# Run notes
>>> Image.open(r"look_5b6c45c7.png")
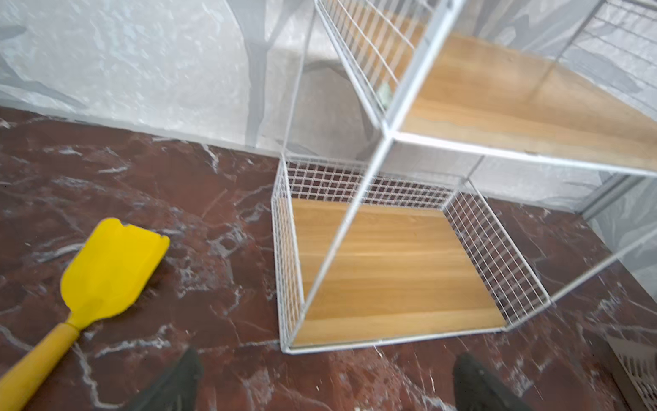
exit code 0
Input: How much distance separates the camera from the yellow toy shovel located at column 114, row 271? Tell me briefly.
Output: The yellow toy shovel located at column 114, row 271 sits about 10.7 inches away.
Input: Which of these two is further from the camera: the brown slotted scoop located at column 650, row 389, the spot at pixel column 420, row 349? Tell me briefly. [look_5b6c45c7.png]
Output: It's the brown slotted scoop located at column 650, row 389.
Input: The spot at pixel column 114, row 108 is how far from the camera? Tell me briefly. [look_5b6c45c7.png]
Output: Looks like 17.1 inches.
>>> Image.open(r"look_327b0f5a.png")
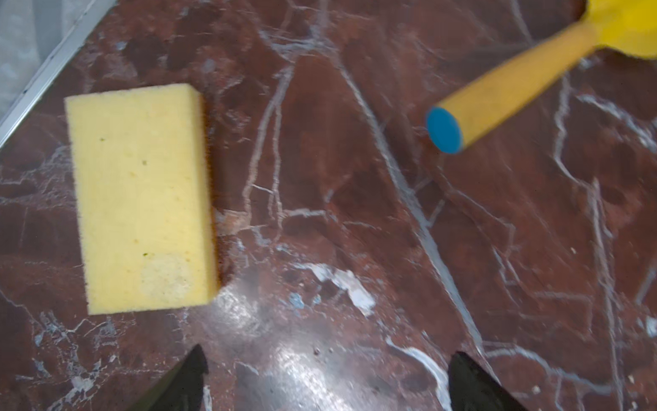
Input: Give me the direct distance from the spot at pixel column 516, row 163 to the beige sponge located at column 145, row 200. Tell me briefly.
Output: ~8.6 inches
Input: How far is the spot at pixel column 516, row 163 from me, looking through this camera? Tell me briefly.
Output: 6.9 inches.
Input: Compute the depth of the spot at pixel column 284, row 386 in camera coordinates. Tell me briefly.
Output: Maybe 7.1 inches.
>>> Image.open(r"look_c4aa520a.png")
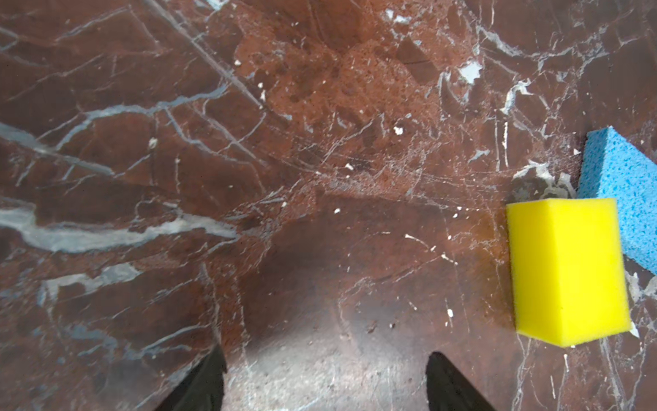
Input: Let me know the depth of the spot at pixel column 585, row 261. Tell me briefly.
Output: The camera is 7.4 inches from the spot at pixel column 585, row 261.
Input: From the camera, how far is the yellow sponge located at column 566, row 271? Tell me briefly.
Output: Its depth is about 7.1 inches.
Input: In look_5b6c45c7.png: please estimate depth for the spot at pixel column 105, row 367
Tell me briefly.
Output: Roughly 9.2 inches.
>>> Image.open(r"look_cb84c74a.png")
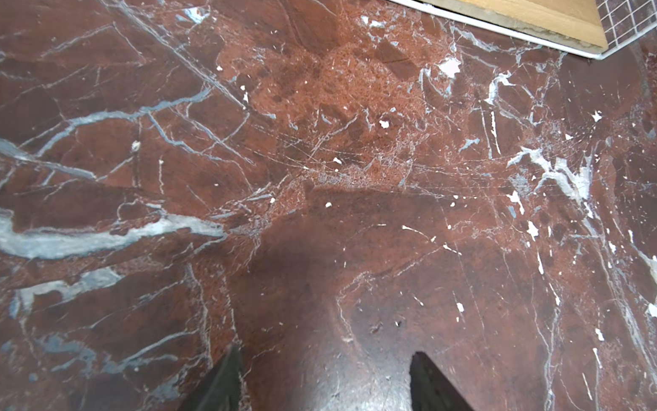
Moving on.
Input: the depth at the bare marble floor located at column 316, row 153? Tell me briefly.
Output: 6.5 inches.
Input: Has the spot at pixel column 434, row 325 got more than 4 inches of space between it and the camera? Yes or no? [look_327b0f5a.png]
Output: Yes
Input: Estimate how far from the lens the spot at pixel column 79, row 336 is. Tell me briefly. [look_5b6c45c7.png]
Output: Maybe 9.5 inches.
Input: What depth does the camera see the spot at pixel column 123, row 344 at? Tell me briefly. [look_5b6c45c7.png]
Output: 9.8 inches.
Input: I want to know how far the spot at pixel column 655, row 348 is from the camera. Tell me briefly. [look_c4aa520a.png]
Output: I'd estimate 10.0 inches.
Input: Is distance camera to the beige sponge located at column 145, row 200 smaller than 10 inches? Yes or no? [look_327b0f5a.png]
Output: Yes
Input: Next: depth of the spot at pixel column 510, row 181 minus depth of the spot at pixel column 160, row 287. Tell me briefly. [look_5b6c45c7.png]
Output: It's 14.0 inches farther away.
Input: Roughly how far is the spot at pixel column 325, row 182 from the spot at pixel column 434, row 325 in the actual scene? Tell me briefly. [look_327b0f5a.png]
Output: 4.2 inches or so.
